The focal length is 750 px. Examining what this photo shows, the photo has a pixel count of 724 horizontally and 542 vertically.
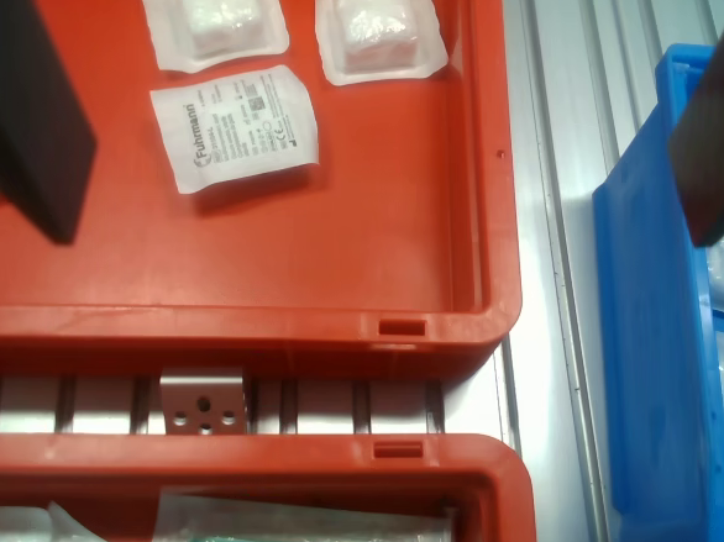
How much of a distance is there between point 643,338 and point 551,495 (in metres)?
0.10

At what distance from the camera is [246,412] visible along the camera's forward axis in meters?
0.39

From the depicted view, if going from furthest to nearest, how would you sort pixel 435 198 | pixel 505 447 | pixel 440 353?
pixel 435 198, pixel 440 353, pixel 505 447

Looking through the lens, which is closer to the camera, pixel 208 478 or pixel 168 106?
pixel 208 478

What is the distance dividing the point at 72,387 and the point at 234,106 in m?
0.18

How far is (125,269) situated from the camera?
432 millimetres

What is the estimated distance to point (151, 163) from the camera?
0.46 meters

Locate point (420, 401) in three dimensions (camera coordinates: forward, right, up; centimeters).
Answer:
(41.5, 3.2, -7.2)

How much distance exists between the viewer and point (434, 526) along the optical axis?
389 mm

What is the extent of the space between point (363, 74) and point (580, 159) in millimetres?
146

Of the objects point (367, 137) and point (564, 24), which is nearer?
point (367, 137)

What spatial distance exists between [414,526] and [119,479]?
148mm

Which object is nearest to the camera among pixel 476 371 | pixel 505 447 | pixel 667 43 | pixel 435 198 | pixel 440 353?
pixel 505 447

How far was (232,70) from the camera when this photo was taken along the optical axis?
479 millimetres

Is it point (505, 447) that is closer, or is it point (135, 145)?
point (505, 447)

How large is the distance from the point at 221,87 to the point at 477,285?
0.20 meters

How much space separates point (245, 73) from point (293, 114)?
40 mm

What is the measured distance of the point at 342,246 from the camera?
1.453 feet

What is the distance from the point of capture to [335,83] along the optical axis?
18.81 inches

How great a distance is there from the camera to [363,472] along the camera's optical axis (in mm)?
323

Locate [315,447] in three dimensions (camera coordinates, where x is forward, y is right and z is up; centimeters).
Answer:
(32.5, -2.0, -7.6)

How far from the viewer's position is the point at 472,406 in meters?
0.41

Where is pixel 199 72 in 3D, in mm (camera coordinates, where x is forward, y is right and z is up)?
(477, -103, 126)
